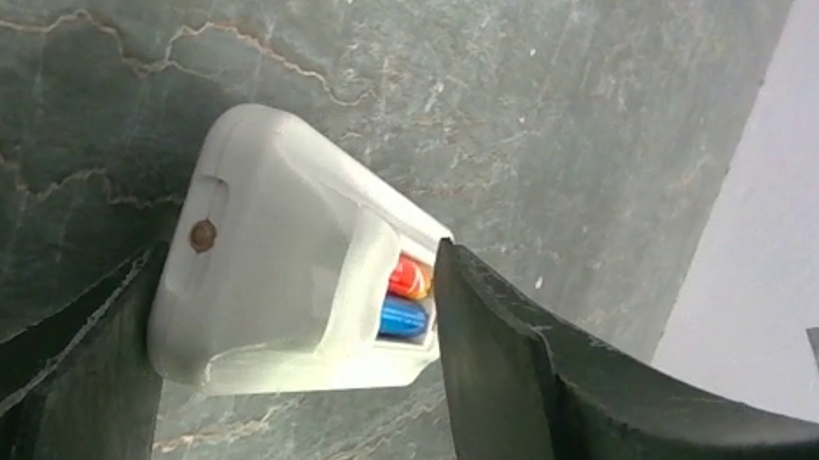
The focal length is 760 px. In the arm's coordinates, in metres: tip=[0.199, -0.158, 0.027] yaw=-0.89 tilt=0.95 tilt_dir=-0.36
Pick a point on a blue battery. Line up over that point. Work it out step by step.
Blue battery: pixel (406, 319)
Spot straight below the gripper: (301, 269)
Gap right in the image ≈ 0.023 m
Gap up in the image ≈ -0.021 m
Image right, in the arm's axes = (cos(yaw), sin(yaw)) = (cos(-0.89), sin(-0.89)) = (0.629, -0.777)
Image up, in the arm's axes = (-sin(yaw), cos(yaw)) = (0.777, 0.629)
Move = gap right × image right + gap up × image up = 0.023 × (0.629, -0.777) + (-0.021) × (0.777, 0.629) = (-0.002, -0.031) m
Goal = tip + move = (0.199, -0.158) + (-0.002, -0.031) = (0.197, -0.189) m
Length of the move = √((-0.002)² + (-0.031)²) = 0.031 m
Lined up already (within 0.02 m)? 0.031 ≥ 0.02, so no
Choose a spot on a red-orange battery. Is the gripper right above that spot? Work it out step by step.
Red-orange battery: pixel (412, 273)
Spot straight below the gripper: (301, 269)
Gap right in the image ≈ 0.026 m
Gap up in the image ≈ -0.011 m
Image right, in the arm's axes = (cos(yaw), sin(yaw)) = (cos(-0.89), sin(-0.89)) = (0.629, -0.777)
Image up, in the arm's axes = (-sin(yaw), cos(yaw)) = (0.777, 0.629)
Move = gap right × image right + gap up × image up = 0.026 × (0.629, -0.777) + (-0.011) × (0.777, 0.629) = (0.008, -0.027) m
Goal = tip + move = (0.199, -0.158) + (0.008, -0.027) = (0.207, -0.185) m
Length of the move = √(0.008² + (-0.027)²) = 0.028 m
Lined up (within 0.02 m)? 0.028 ≥ 0.02, so no
